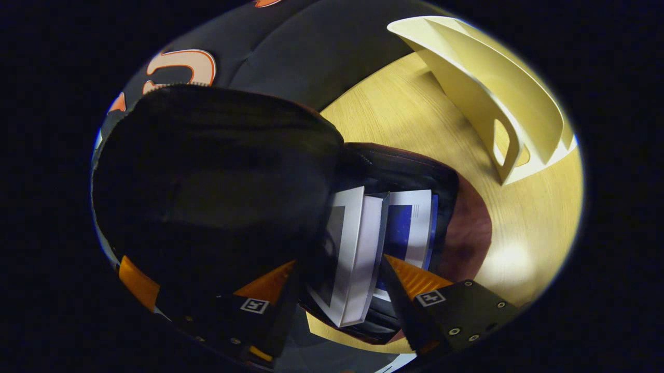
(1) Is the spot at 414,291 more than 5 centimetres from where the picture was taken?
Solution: yes
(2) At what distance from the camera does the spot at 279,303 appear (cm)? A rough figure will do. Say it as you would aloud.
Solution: six centimetres
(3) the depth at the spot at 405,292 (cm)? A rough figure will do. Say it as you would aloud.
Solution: seven centimetres
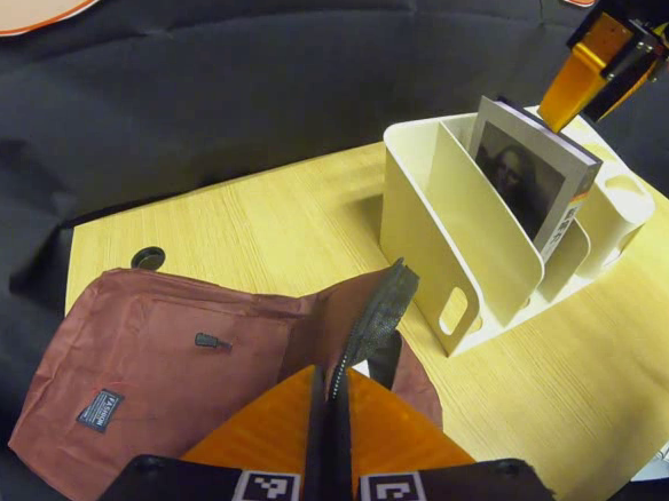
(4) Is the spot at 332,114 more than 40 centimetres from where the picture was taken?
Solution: yes
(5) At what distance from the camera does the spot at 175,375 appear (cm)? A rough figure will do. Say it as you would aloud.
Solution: thirty centimetres
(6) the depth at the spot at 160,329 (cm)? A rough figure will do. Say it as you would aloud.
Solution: thirty-two centimetres
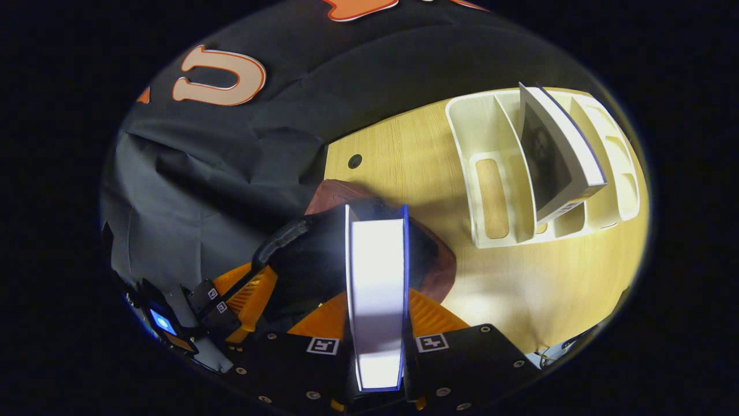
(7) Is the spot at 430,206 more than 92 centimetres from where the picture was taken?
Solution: no
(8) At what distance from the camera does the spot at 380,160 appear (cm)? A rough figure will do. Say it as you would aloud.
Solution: fifty-two centimetres
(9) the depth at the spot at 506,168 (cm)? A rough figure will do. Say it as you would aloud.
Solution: twenty-nine centimetres
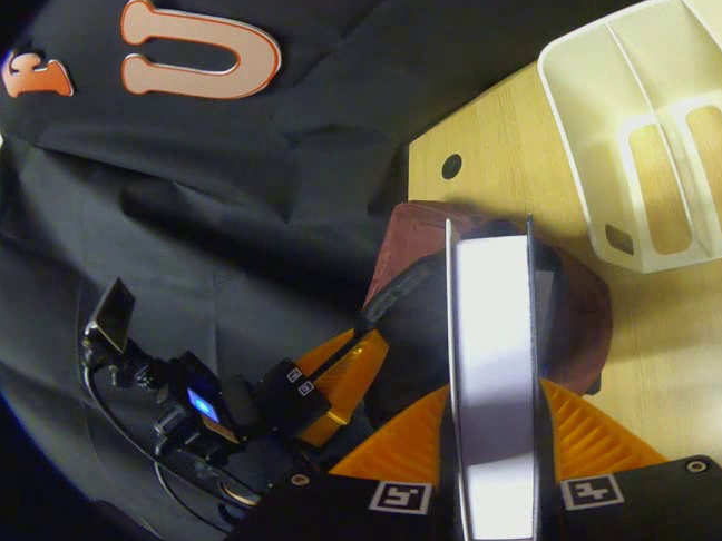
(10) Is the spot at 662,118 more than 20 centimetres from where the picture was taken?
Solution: yes
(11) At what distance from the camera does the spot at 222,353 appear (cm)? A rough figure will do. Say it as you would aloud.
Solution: ninety-three centimetres
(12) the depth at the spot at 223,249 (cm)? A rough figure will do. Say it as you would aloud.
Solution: eighty-one centimetres
